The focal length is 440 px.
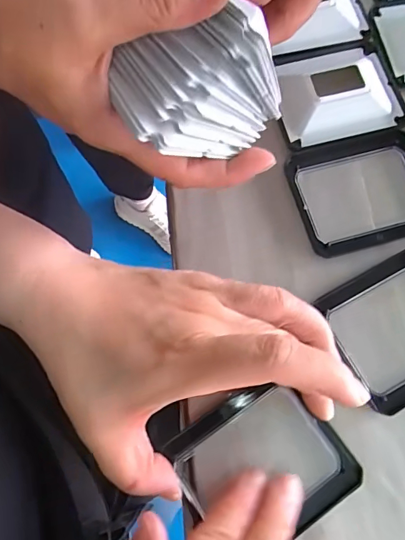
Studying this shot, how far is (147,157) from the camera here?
0.649ft

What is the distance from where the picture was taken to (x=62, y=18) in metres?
0.157

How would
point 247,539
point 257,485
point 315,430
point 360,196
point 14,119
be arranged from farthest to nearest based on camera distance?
point 14,119
point 360,196
point 315,430
point 257,485
point 247,539

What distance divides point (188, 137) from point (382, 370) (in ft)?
0.518

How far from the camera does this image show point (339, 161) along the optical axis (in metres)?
0.269

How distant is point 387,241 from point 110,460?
18.9 cm

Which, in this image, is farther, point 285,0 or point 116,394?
point 285,0

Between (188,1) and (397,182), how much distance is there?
0.170 m

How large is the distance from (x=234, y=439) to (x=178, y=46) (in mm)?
186

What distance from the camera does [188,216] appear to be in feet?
0.840

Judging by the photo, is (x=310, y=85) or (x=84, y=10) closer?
(x=84, y=10)

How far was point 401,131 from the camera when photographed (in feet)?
0.892

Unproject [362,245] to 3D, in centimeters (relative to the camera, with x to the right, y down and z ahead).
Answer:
(9.3, -1.4, 25.2)

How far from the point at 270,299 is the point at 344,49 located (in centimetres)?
20.0

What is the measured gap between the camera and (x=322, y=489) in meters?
0.210

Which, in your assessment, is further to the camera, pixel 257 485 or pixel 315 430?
pixel 315 430

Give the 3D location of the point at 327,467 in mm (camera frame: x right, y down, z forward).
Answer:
(62, 98, 214)

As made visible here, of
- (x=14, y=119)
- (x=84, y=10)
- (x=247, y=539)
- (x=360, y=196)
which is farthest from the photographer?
(x=14, y=119)

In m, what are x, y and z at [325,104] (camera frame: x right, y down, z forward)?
(0.076, -0.103, 0.269)

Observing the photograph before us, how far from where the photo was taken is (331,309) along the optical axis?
240 millimetres

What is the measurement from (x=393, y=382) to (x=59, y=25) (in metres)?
0.222

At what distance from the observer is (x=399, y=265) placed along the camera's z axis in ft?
0.801

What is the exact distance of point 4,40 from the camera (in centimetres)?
16.1
